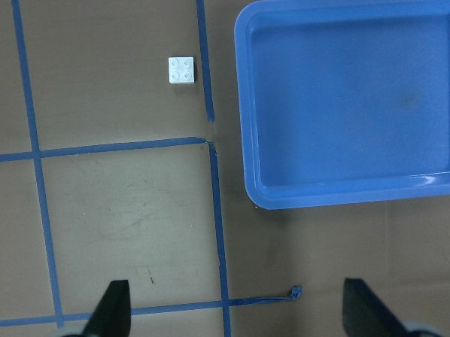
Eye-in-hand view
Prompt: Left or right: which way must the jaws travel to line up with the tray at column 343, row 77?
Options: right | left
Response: right

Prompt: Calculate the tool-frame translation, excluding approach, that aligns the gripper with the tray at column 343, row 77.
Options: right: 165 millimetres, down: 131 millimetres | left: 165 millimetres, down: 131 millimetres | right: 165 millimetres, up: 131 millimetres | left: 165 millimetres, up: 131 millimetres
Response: right: 165 millimetres, up: 131 millimetres

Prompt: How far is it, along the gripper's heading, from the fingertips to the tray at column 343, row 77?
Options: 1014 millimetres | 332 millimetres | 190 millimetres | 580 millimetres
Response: 332 millimetres

